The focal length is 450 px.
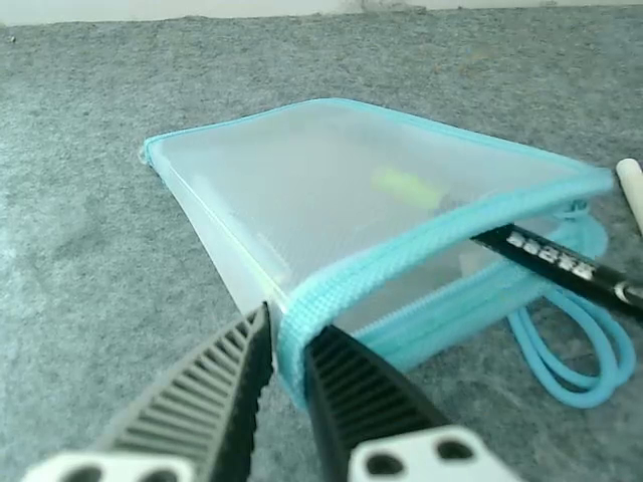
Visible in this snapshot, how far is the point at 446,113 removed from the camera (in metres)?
0.295

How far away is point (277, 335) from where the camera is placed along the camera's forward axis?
11.7 cm

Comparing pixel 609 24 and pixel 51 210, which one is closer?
pixel 51 210

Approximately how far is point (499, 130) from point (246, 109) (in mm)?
163

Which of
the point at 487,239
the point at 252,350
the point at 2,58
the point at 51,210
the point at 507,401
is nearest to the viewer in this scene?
the point at 252,350

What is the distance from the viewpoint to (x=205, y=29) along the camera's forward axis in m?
0.362

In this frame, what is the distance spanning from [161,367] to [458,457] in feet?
0.501

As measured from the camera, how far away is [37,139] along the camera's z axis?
282mm

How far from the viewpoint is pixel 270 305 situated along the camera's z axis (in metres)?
0.133

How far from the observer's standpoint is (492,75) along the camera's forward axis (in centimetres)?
32.0

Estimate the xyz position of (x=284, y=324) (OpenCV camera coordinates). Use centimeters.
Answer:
(-0.9, 2.1, 11.5)

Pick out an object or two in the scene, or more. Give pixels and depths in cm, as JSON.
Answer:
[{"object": "pouch", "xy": [342, 192], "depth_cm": 19.2}]

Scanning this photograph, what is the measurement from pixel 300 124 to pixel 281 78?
0.077 m

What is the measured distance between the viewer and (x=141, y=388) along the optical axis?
0.192 metres

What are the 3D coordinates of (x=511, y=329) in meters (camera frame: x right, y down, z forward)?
(0.087, 0.040, 0.207)

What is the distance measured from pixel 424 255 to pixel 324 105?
19.1cm

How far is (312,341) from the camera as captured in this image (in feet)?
0.368

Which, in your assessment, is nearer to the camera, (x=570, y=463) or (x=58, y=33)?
(x=570, y=463)
